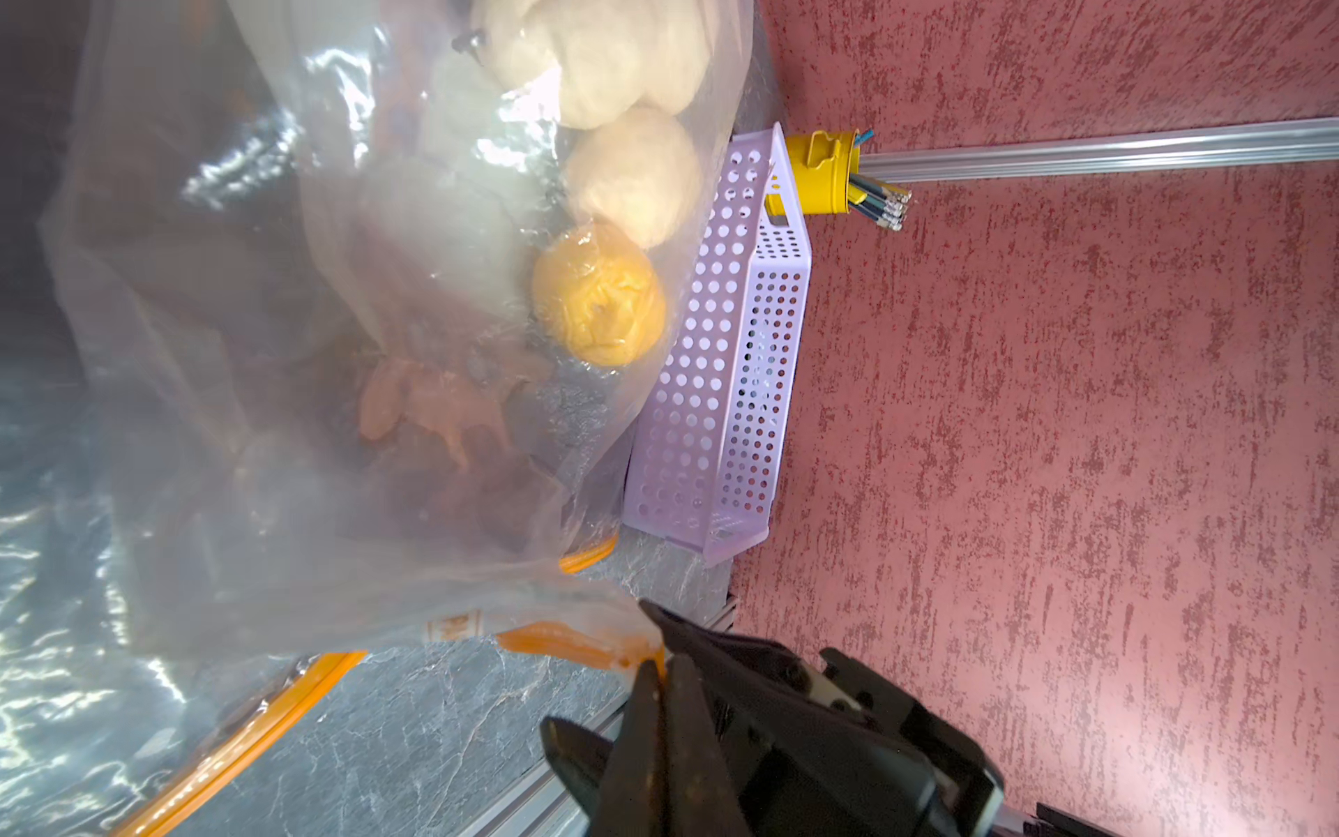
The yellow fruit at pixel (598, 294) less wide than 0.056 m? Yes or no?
No.
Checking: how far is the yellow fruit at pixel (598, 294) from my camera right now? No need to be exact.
Around 0.24 m.
